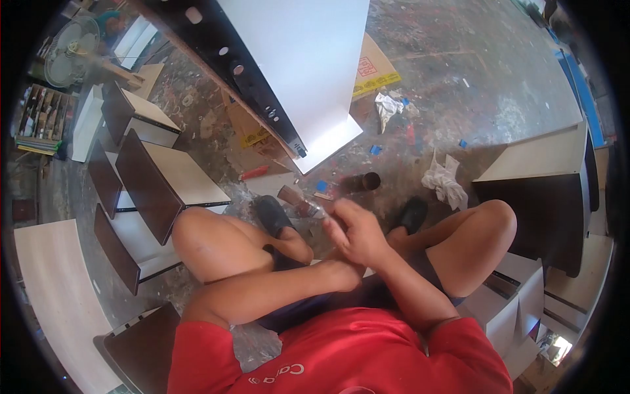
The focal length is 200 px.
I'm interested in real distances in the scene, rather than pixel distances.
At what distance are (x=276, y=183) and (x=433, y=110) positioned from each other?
79.3cm

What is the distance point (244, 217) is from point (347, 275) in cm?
61.9

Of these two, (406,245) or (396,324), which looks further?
(406,245)

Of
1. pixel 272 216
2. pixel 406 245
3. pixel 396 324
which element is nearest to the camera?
pixel 396 324

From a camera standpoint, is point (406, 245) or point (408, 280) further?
point (406, 245)

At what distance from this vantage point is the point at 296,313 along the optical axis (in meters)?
0.42

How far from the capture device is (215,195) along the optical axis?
72.6 centimetres

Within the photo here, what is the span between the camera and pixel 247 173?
2.718 feet

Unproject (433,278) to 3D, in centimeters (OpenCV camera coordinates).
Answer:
(30.3, 21.7, 41.0)

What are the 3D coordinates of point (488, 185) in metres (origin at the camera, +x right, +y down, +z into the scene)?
(0.869, -0.032, 0.720)

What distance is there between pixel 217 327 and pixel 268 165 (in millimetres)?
658

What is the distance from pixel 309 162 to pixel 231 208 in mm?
634

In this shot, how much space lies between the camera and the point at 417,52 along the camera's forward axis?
775 mm

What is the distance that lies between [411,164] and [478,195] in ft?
1.40

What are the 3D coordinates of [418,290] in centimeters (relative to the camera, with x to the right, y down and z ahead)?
(20.4, 19.1, 31.9)

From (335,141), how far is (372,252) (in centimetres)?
19.7

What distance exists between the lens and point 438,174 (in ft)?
2.45

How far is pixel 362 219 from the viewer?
328 millimetres

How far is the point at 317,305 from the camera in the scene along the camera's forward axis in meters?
0.42

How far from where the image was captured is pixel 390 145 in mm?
786

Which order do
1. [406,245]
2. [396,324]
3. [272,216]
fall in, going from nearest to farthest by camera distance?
[396,324]
[406,245]
[272,216]

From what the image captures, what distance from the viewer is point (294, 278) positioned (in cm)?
32.4
